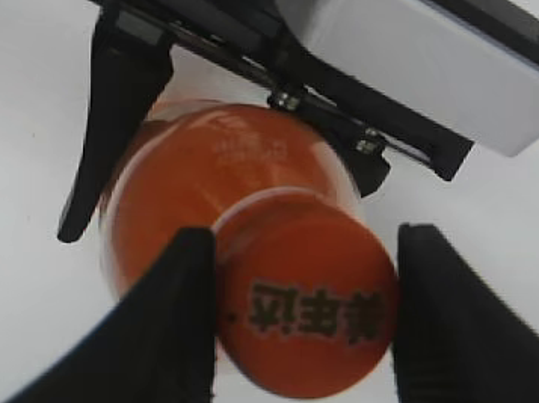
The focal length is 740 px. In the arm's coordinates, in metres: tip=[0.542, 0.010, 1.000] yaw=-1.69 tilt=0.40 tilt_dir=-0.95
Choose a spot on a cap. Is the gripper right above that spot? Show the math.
Cap: pixel (310, 308)
Spot straight below the gripper: (308, 283)
Gap right in the image ≈ -0.004 m
Gap up in the image ≈ 0.001 m
Image right, in the arm's axes = (cos(yaw), sin(yaw)) = (cos(-1.69), sin(-1.69)) = (-0.119, -0.993)
Image up, in the arm's axes = (-sin(yaw), cos(yaw)) = (0.993, -0.119)
Move = gap right × image right + gap up × image up = -0.004 × (-0.119, -0.993) + 0.001 × (0.993, -0.119) = (0.001, 0.004) m
Target = tip + move = (0.542, 0.010) + (0.001, 0.004) = (0.543, 0.014) m
Distance to move = √(0.001² + 0.004²) = 0.004 m
Lined up (within 0.02 m)? 0.004 < 0.02, so yes
